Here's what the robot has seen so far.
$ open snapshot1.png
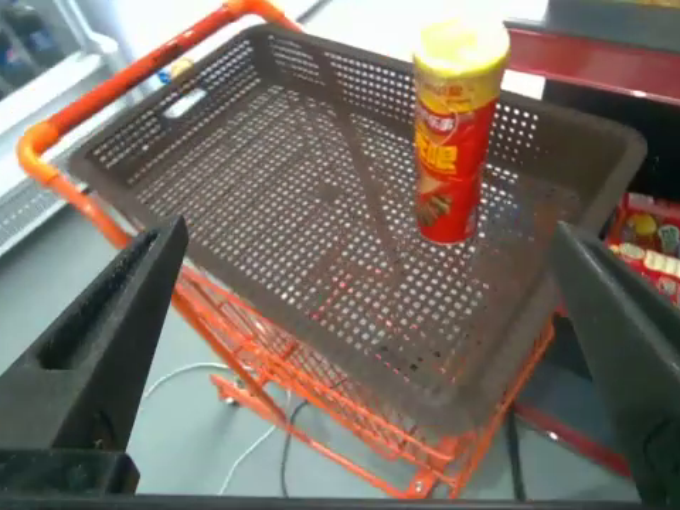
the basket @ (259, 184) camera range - 0.564 m
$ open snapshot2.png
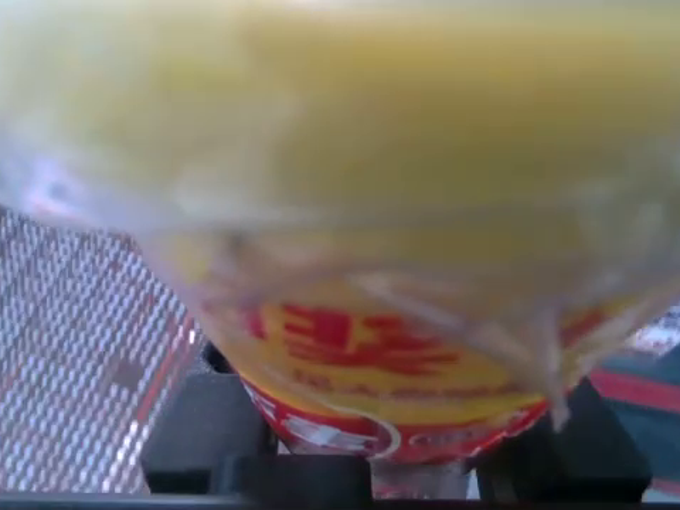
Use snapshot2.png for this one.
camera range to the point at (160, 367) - 0.382 m
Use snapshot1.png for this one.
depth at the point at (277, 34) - 0.623 m
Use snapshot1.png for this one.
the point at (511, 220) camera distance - 0.483 m
